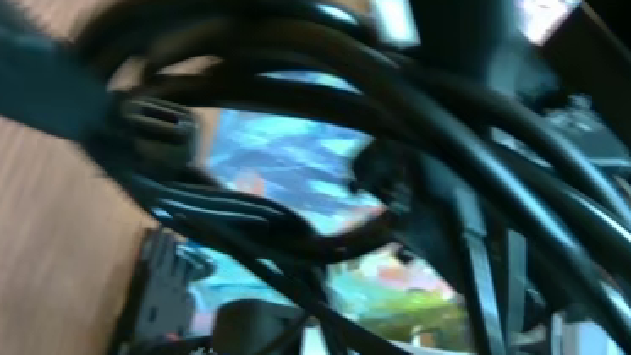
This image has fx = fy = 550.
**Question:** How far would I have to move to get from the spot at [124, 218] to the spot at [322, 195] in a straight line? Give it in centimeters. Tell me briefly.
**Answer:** Best guess: 65.1 centimetres.

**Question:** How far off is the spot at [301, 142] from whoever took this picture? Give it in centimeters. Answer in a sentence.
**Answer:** It's 107.3 centimetres away.

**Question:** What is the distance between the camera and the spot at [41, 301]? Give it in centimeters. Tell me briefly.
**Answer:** 45.0 centimetres, roughly.

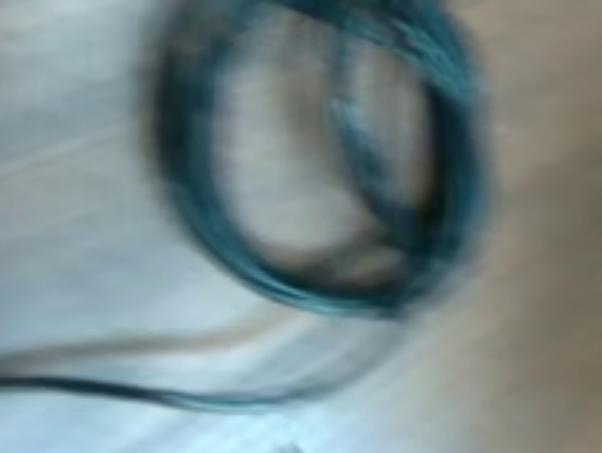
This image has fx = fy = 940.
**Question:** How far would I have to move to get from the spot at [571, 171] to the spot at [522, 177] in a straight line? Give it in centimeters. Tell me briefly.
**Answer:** Best guess: 2.4 centimetres.

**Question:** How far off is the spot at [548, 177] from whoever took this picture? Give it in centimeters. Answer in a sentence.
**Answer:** It's 36.6 centimetres away.

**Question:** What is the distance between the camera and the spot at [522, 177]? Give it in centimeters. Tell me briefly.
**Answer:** 36.1 centimetres, roughly.

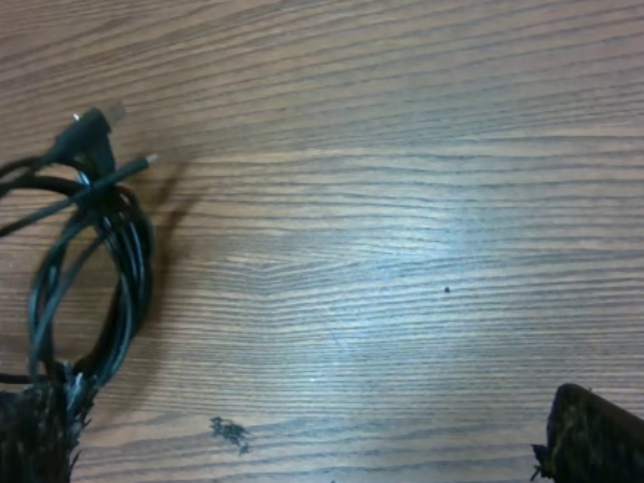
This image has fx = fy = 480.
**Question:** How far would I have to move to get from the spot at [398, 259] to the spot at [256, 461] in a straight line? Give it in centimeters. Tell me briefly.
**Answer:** Best guess: 14.4 centimetres.

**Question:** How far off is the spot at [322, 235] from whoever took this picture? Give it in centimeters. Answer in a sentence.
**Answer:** It's 29.6 centimetres away.

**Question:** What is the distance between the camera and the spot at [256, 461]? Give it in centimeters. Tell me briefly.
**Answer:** 27.9 centimetres, roughly.

